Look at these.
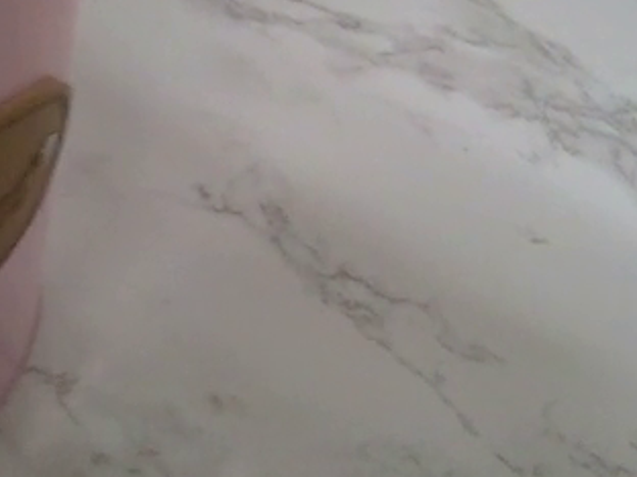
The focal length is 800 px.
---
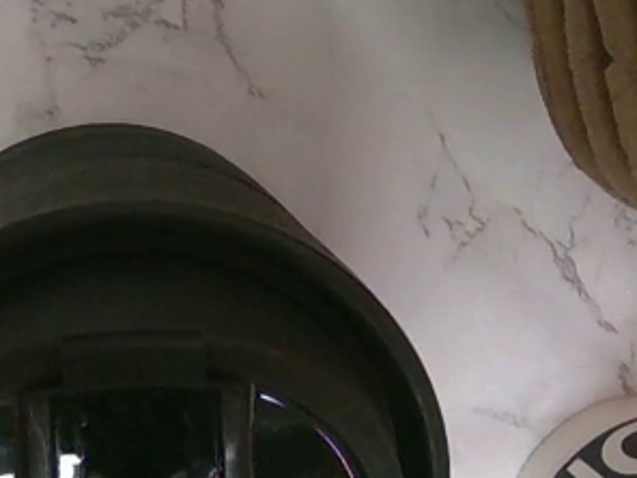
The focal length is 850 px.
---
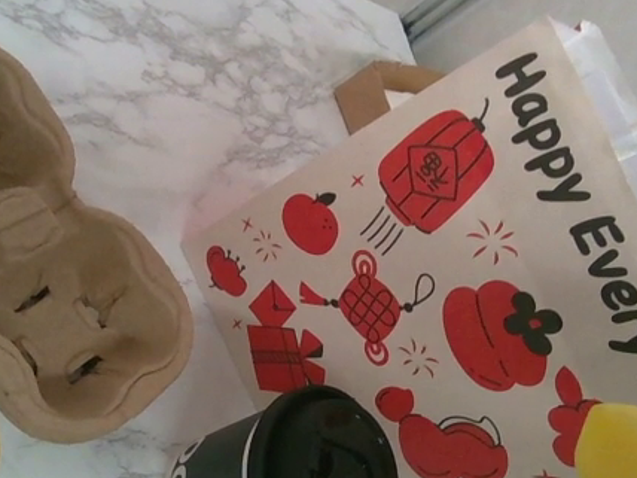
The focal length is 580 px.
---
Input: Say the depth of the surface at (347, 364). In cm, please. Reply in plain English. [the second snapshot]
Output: Roughly 10.9 centimeters from the viewpoint.
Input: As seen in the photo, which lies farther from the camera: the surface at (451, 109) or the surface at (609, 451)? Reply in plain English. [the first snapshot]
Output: The surface at (451, 109).
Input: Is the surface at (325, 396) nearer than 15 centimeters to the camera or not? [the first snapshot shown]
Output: No.
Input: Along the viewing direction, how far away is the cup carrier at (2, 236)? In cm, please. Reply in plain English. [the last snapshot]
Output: Around 26.0 centimeters.
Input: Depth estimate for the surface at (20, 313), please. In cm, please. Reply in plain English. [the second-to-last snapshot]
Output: The depth is 9.8 centimeters.
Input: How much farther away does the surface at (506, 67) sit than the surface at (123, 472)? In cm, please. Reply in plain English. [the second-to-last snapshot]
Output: By about 9.5 centimeters.
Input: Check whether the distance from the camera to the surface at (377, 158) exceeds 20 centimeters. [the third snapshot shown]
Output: Yes.
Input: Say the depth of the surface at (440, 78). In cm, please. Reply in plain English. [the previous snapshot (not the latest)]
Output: Around 18.8 centimeters.
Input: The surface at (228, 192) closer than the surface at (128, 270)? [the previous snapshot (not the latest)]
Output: No.
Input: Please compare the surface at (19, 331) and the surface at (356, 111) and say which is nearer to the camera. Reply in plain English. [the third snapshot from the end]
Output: Closer: the surface at (19, 331)
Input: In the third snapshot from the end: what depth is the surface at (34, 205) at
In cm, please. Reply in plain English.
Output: It's roughly 12.2 centimeters from the lens.
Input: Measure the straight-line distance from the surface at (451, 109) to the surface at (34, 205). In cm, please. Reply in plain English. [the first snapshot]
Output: approx 19.4 centimeters
